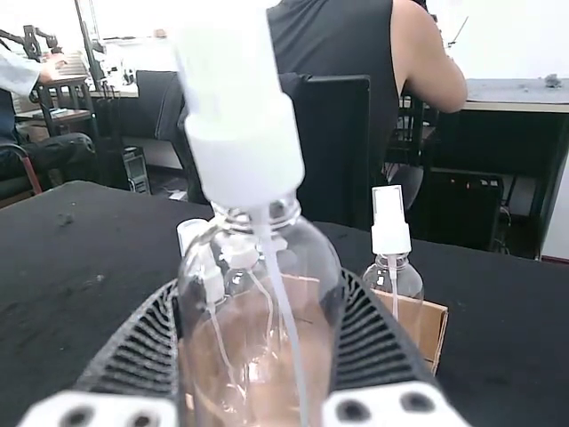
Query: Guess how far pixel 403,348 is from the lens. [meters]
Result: about 0.090 m
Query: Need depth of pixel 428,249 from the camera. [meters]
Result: about 0.443 m
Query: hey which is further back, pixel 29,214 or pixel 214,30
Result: pixel 29,214
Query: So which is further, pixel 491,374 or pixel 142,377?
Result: pixel 491,374
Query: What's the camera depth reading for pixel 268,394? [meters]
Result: about 0.109 m
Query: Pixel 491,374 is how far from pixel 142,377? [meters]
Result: about 0.286 m
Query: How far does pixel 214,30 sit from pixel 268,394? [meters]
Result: about 0.090 m
